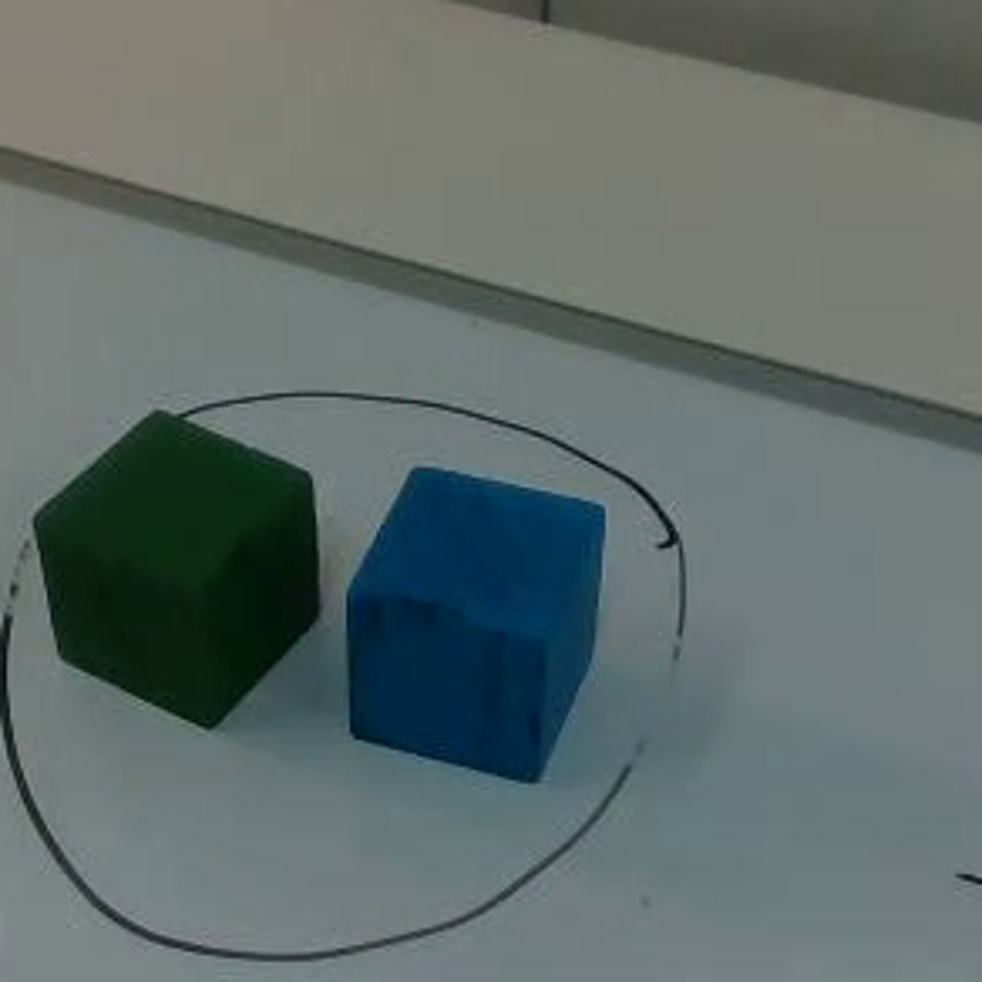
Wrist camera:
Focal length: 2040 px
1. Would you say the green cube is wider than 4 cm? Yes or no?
Yes
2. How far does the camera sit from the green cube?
About 48.2 cm
